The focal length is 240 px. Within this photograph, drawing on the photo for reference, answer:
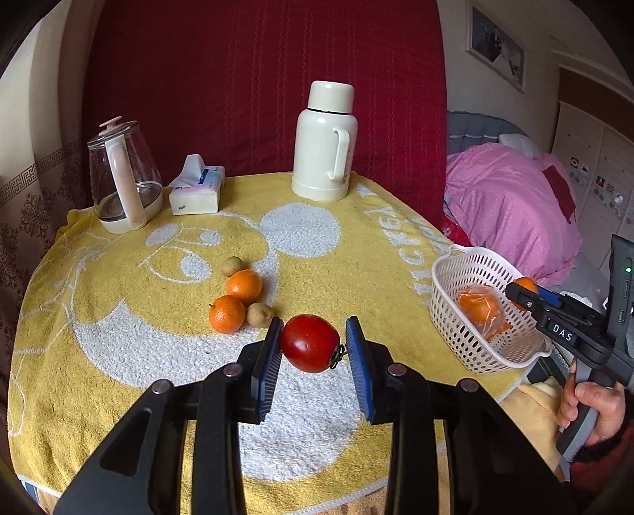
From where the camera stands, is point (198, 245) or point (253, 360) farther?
point (198, 245)

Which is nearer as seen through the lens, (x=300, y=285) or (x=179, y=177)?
(x=300, y=285)

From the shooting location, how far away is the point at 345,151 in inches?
15.65

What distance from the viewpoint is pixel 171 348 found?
0.697 ft

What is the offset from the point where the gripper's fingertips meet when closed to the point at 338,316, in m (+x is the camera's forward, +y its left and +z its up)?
(0.142, -0.028, -0.028)

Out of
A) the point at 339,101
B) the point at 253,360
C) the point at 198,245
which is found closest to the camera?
the point at 253,360

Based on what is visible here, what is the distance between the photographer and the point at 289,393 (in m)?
0.198

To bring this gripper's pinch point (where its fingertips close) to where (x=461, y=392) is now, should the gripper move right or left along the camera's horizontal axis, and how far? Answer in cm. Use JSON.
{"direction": "right", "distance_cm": 4.9}

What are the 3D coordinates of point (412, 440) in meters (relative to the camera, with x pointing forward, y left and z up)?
(0.047, -0.026, -0.047)

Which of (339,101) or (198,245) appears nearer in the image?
(198,245)

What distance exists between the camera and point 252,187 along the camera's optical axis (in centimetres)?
49.8

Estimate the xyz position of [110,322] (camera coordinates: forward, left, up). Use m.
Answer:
(0.215, 0.250, -0.075)

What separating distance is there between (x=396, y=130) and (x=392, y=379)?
1.156 metres

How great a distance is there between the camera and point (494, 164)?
1.087 meters

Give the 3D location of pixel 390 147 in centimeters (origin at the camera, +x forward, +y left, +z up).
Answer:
(99.4, -34.6, 51.9)

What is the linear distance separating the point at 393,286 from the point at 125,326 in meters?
0.349

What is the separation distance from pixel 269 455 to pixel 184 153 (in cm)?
96.1

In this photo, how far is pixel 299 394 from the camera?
0.198m

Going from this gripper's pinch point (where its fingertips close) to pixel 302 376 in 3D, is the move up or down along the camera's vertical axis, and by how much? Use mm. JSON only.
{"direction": "down", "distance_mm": 74}

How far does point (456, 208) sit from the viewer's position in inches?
47.35

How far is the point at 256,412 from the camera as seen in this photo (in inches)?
2.59

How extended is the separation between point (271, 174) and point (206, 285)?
353mm

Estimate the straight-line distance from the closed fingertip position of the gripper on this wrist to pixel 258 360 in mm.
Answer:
50

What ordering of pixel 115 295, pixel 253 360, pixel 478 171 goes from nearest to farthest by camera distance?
pixel 253 360 → pixel 115 295 → pixel 478 171

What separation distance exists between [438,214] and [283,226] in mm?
1147

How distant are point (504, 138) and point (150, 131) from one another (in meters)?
2.270

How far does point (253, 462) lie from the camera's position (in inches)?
5.53
